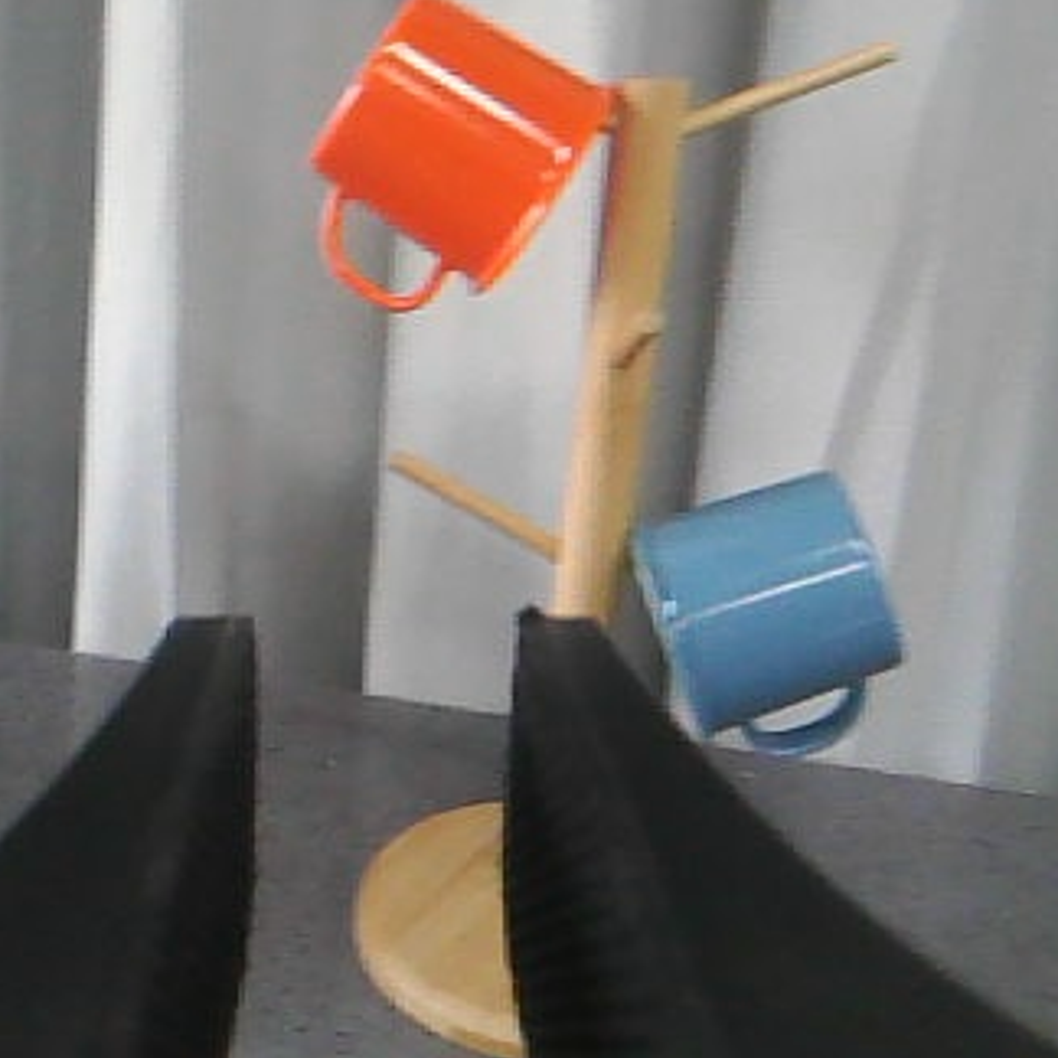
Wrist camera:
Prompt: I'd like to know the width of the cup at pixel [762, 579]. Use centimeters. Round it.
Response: 7cm

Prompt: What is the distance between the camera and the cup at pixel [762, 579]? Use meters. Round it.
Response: 0.49m

